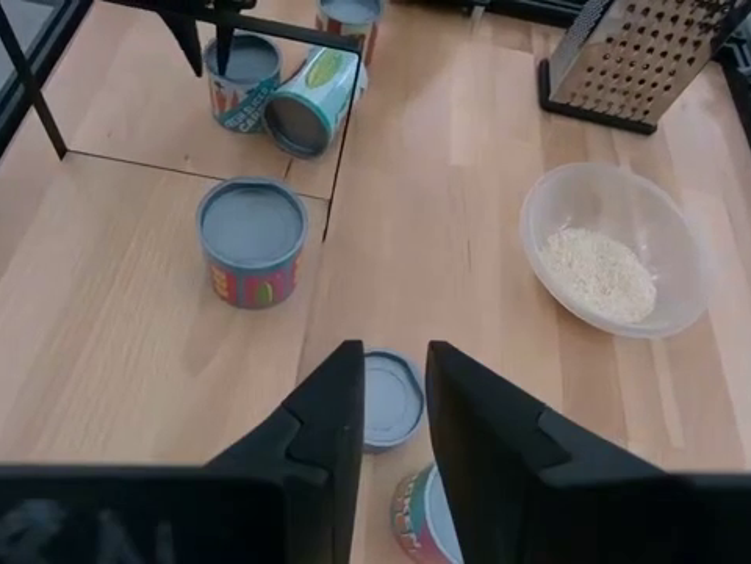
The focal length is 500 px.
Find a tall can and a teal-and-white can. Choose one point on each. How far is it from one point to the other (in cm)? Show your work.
Tall can: at (424, 531), depth ~ 26.2 cm
Teal-and-white can: at (309, 102), depth ~ 40.5 cm
Gap across the image ~ 28.3 cm
Depth gap = 40.5 - 26.2 = 14.3 cm
Total distance = sqrt(gap across the image**2 + depth gap**2) = sqrt(28.3**2 + 14.3**2) = 31.7 cm
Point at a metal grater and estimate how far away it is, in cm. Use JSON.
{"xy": [636, 49], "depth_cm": 46.6}
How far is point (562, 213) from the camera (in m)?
0.445
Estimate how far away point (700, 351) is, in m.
0.419
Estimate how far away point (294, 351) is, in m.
0.321
